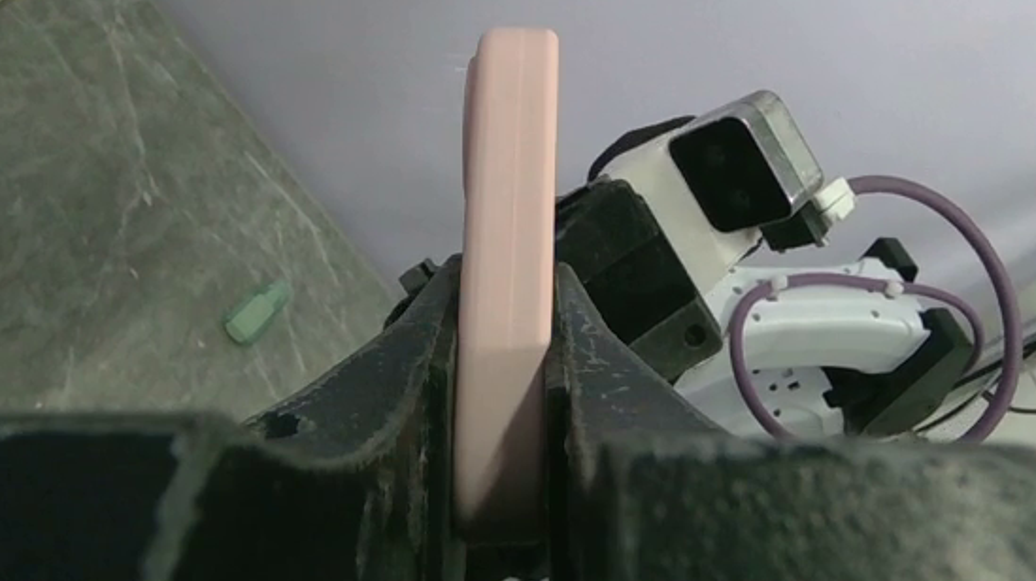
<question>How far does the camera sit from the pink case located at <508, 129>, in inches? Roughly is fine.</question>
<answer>It's 4 in away.</answer>
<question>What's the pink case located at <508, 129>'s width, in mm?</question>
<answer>Looks like 12 mm.</answer>
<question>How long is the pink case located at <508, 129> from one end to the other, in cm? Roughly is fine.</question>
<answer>Estimated 7 cm.</answer>
